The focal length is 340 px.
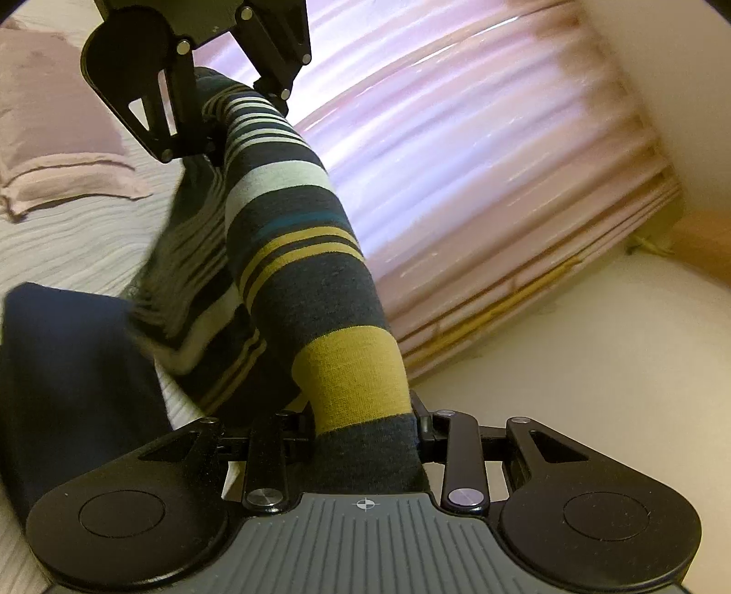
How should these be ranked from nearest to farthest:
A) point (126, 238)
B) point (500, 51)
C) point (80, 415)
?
point (80, 415), point (126, 238), point (500, 51)

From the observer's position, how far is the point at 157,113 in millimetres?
160

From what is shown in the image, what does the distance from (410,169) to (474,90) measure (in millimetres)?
543

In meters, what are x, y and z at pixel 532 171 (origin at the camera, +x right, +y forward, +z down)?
(0.862, 1.535, -0.662)

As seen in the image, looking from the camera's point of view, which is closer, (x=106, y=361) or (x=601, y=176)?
(x=106, y=361)

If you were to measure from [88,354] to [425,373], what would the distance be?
1.950 meters

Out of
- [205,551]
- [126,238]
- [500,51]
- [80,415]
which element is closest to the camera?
[205,551]

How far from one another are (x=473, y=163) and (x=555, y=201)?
50.4cm

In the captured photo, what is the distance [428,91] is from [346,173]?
1.955ft

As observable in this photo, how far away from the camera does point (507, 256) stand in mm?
1720

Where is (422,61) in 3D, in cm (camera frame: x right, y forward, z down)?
(27.9, 137.0, -116.5)

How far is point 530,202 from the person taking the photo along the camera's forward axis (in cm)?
159.0

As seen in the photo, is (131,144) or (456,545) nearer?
(456,545)

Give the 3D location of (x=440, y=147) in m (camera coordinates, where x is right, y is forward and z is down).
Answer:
(0.365, 1.537, -0.735)

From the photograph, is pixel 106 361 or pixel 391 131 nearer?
pixel 106 361

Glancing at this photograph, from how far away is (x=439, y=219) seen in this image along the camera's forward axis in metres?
1.678

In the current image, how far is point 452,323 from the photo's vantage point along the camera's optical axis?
1.917m

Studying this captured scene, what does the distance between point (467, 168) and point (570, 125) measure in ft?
2.201

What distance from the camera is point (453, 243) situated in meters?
1.713

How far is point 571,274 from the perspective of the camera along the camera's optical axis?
1.731 metres

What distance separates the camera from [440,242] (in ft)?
5.653

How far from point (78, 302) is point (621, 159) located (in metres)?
2.297

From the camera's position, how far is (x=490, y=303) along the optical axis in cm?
186.2
